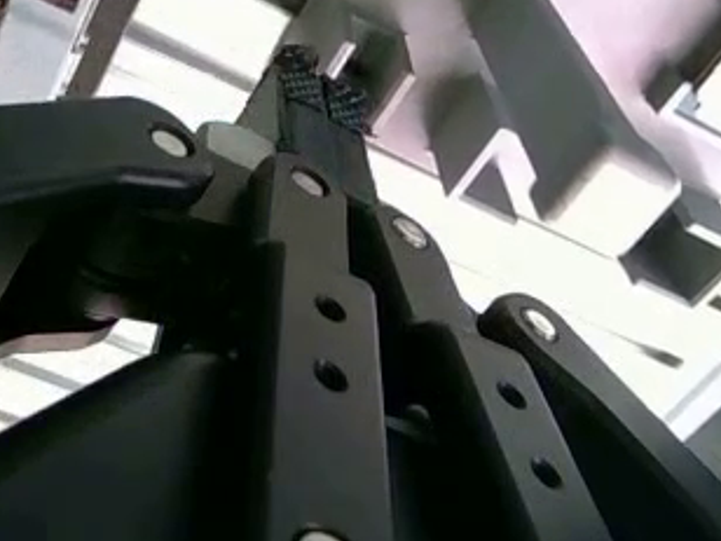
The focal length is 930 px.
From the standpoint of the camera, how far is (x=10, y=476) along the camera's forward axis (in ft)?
0.216

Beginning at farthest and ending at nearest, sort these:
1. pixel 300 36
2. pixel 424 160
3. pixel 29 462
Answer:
pixel 424 160, pixel 300 36, pixel 29 462

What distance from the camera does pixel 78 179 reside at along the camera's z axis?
9.6cm

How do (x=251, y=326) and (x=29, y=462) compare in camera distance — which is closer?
(x=29, y=462)

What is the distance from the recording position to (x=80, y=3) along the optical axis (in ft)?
0.608

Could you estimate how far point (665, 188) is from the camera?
0.838 ft

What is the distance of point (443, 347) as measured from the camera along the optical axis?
0.102 meters

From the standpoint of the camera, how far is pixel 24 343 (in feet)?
0.341

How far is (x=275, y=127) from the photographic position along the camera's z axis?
5.62 inches

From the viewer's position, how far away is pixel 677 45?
384mm

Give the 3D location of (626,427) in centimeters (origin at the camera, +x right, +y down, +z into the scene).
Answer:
(2.9, 1.7, 10.9)

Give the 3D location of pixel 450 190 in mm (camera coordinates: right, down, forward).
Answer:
(35, -32, 373)

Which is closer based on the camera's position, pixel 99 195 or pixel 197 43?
pixel 99 195

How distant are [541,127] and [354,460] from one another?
227mm

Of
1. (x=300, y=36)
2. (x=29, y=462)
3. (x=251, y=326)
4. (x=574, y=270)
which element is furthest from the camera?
(x=574, y=270)

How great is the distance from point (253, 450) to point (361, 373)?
1.8 cm

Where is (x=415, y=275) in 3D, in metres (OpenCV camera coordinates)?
(0.007, 0.000, 0.118)

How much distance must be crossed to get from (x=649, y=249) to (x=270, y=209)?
36.1cm

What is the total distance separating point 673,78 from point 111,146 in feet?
1.075

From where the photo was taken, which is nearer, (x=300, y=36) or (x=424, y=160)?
(x=300, y=36)

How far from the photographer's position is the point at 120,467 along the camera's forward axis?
72mm

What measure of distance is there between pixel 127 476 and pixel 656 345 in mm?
451
